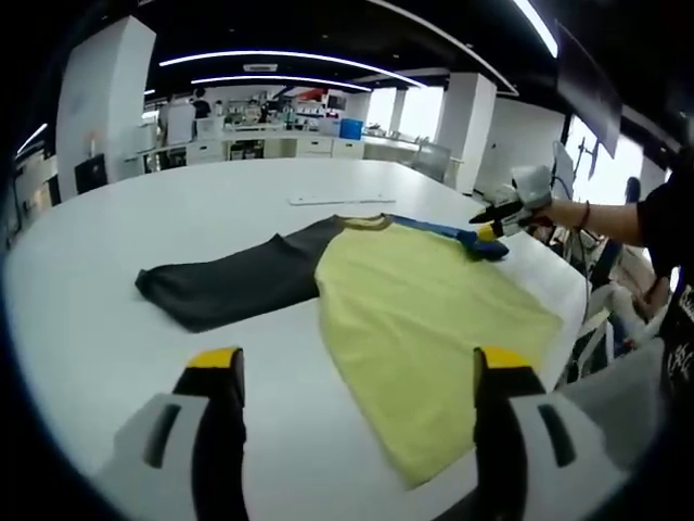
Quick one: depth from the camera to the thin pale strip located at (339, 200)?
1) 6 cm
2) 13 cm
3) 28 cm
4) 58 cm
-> 4
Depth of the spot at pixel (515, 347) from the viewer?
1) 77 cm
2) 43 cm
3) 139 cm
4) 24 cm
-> 4
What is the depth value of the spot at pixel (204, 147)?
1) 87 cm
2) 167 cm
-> 2
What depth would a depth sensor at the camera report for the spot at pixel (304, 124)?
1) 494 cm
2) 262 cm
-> 1
